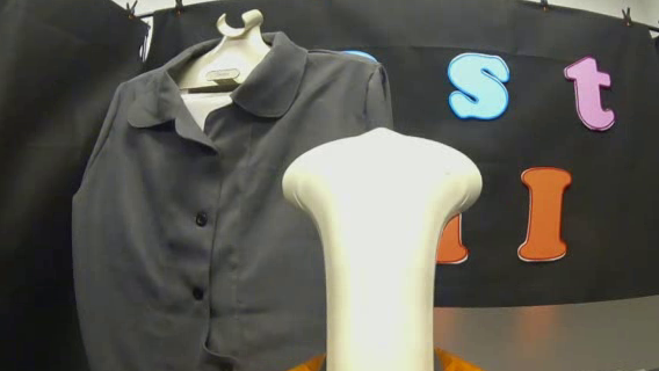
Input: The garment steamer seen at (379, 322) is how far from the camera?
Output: 11.0 centimeters
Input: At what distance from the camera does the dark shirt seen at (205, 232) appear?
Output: 42.0 centimeters
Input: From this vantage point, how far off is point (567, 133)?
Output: 101.5 centimeters
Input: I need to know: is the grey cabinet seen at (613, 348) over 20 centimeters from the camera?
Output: Yep
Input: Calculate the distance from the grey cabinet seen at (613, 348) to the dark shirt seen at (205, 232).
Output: 53.7 centimeters
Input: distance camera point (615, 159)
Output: 97.8 centimeters
